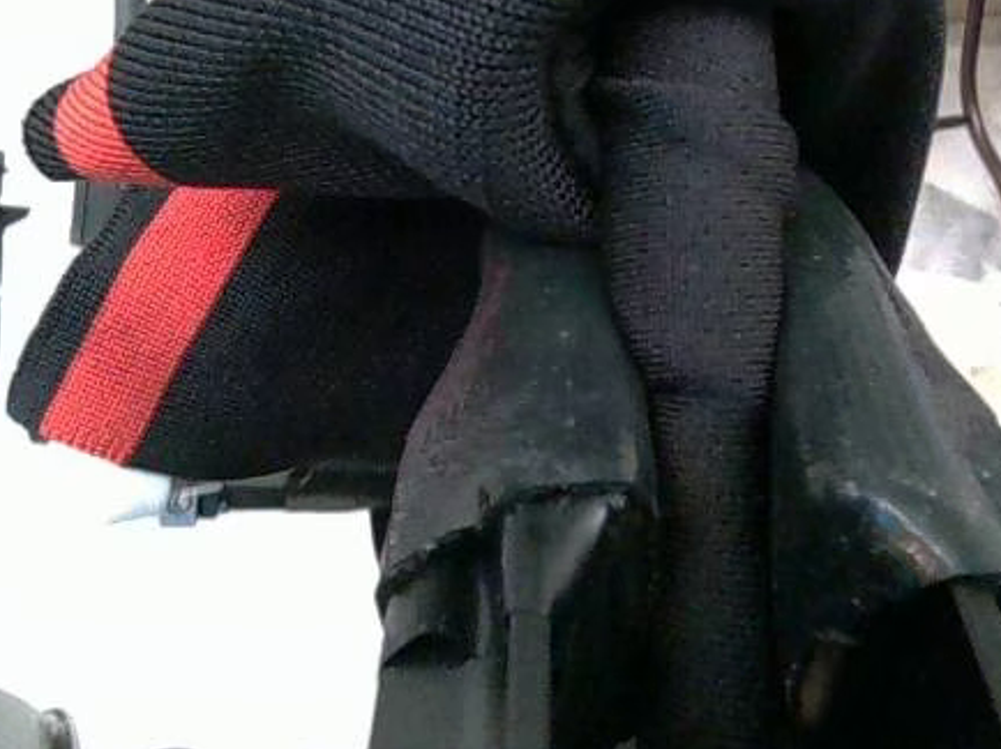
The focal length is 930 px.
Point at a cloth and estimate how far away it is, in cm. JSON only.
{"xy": [570, 8], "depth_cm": 6.3}
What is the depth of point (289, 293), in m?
0.115
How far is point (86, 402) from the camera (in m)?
0.124
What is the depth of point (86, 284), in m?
0.121
